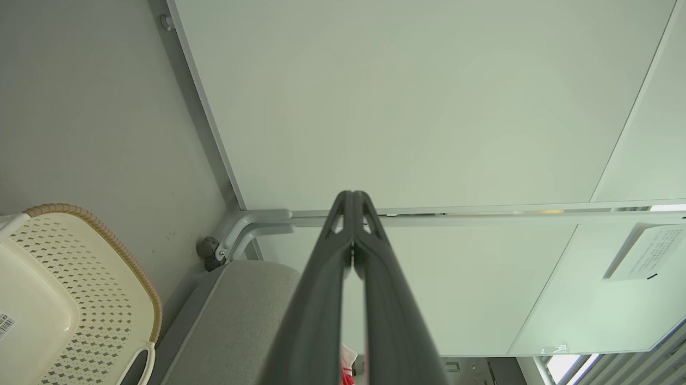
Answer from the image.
Measured from the camera, the seat located at (x=241, y=318) is 605 mm away.
Measured from the camera, the surface at (x=239, y=152) is 806 mm away.
Measured from the camera, the surface at (x=526, y=204) is 853 mm away.
Measured from the camera, the basket located at (x=77, y=280) is 415 mm away.
Measured from the camera, the surface at (x=147, y=44) is 608 mm away.
